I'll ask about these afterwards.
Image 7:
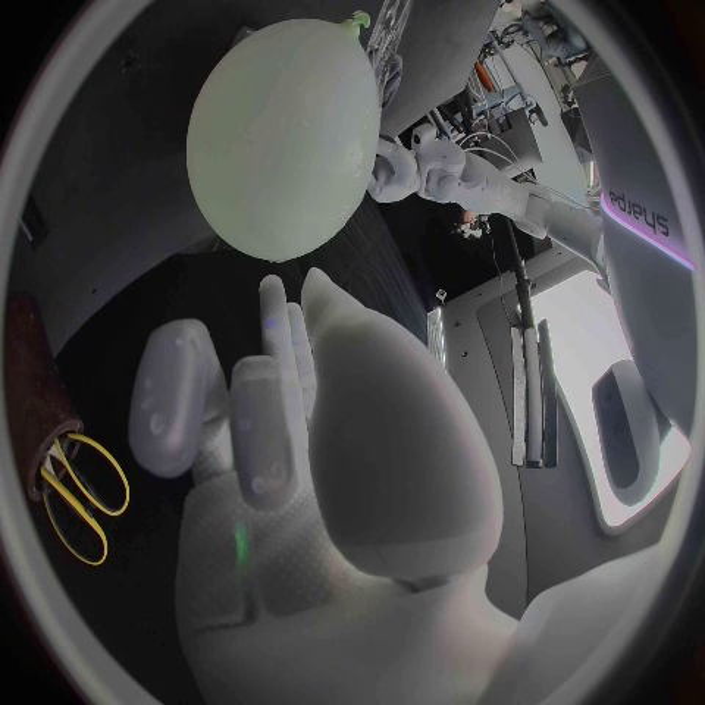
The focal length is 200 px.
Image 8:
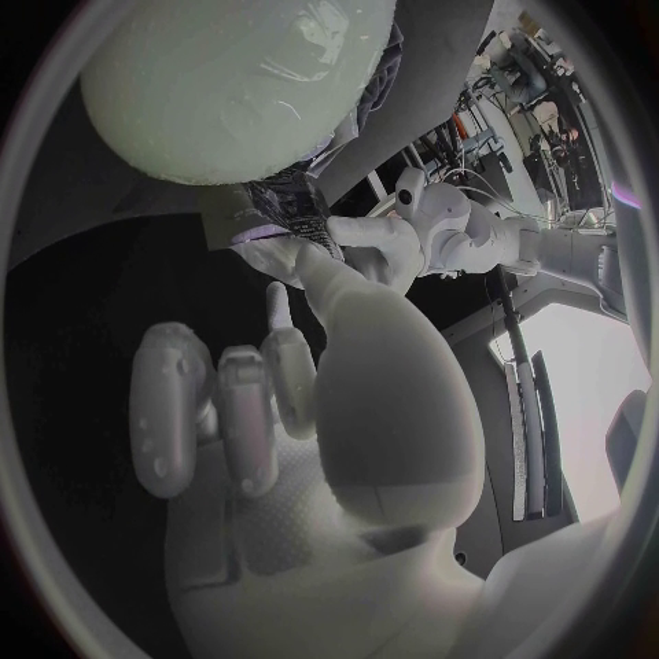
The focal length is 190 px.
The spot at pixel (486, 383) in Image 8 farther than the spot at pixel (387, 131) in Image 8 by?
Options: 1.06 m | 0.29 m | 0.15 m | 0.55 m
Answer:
1.06 m
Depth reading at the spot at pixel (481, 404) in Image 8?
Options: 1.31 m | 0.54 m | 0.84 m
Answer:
1.31 m
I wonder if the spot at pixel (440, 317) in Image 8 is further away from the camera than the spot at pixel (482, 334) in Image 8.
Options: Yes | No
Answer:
Yes
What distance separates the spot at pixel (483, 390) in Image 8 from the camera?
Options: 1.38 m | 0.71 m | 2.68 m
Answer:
1.38 m
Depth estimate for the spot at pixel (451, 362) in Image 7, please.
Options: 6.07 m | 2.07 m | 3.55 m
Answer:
2.07 m
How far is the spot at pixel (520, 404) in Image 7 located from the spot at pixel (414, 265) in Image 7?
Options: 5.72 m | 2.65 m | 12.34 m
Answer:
2.65 m
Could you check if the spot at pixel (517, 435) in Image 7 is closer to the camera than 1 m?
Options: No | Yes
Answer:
Yes
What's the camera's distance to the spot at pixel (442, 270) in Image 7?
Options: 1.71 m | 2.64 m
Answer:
2.64 m
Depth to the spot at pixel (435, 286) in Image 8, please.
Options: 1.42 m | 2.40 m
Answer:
2.40 m
